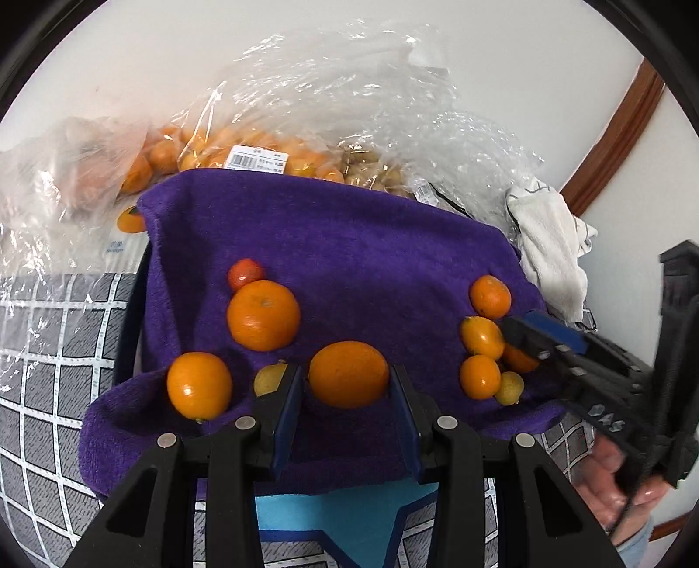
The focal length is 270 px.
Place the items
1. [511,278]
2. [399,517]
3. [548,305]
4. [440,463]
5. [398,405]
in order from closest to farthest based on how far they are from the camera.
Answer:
[440,463] → [398,405] → [399,517] → [511,278] → [548,305]

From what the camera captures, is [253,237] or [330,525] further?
[253,237]

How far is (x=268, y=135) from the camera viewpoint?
216mm

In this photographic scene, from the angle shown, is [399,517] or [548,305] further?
[548,305]

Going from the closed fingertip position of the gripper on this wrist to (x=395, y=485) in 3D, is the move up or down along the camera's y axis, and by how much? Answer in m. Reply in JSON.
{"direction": "down", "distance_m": 0.073}

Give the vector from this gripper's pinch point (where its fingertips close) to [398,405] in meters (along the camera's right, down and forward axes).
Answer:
(0.020, 0.004, -0.036)

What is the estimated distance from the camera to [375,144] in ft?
0.842

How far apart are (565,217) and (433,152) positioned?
21.0cm

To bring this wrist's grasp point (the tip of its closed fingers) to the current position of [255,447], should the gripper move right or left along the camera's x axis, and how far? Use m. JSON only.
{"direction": "left", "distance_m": 0.027}

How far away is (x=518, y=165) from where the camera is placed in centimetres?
27.0

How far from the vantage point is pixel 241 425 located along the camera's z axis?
0.239 ft

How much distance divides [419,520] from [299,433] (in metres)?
0.097

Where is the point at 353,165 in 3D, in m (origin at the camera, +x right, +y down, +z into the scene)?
(0.008, -0.144, 0.255)

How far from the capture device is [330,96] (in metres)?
0.221

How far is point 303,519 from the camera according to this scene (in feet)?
0.354

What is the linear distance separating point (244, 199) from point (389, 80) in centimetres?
21.8

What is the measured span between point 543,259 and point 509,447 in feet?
1.031

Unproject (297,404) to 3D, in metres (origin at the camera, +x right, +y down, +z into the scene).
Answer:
(-0.019, 0.040, 0.099)

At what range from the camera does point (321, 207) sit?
20.9 centimetres

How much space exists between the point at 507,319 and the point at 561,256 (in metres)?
0.212

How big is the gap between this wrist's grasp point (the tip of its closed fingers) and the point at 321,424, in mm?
34

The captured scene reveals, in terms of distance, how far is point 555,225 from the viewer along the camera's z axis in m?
0.268

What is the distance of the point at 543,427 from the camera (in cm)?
16.5

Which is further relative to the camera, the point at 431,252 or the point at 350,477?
the point at 431,252

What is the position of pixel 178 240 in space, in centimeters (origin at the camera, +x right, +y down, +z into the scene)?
(-10.7, -4.0, 14.5)

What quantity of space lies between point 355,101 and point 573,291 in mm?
343

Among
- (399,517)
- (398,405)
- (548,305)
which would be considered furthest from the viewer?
(548,305)
